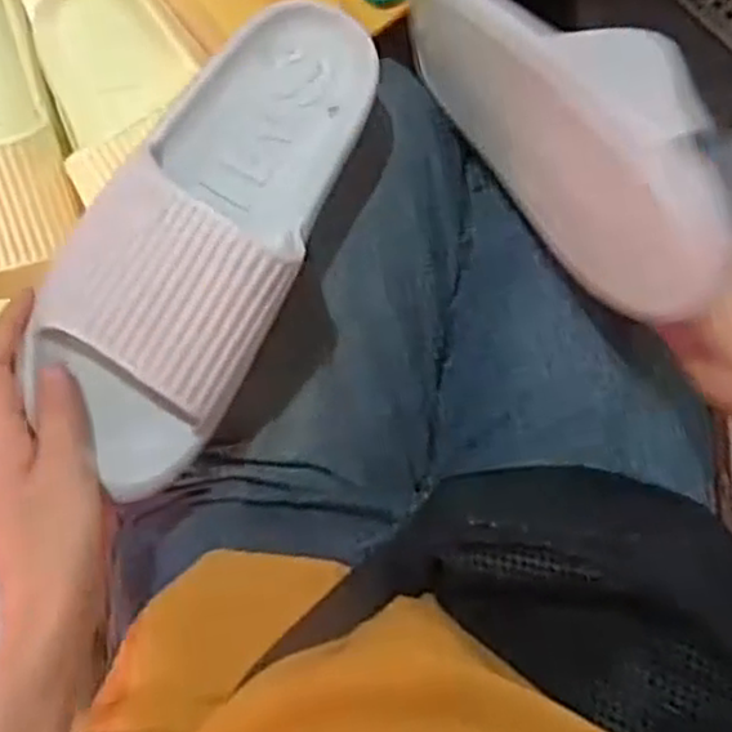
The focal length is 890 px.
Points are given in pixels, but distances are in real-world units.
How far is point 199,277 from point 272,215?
7.5 cm

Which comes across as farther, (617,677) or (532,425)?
(532,425)

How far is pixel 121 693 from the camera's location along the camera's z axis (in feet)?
1.48

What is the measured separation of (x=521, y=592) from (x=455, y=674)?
0.05 metres

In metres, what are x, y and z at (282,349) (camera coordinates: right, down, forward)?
(-0.048, -0.011, 0.499)

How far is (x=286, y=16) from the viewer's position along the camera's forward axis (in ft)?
1.59

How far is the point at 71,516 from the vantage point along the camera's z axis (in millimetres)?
401

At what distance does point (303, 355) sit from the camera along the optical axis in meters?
0.50

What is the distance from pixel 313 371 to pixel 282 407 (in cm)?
2.7

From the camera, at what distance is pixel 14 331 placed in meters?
0.43

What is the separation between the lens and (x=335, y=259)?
0.52 m

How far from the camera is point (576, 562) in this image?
42.2 centimetres

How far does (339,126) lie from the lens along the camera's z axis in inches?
18.96

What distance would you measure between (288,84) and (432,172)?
4.98 inches

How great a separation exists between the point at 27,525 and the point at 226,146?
216 mm

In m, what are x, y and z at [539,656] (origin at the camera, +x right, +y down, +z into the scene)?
(0.070, 0.118, 0.415)

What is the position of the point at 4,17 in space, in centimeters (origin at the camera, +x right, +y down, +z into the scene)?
(-24.2, -23.1, 54.0)

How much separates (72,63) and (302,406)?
26.9cm

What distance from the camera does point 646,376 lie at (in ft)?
1.75
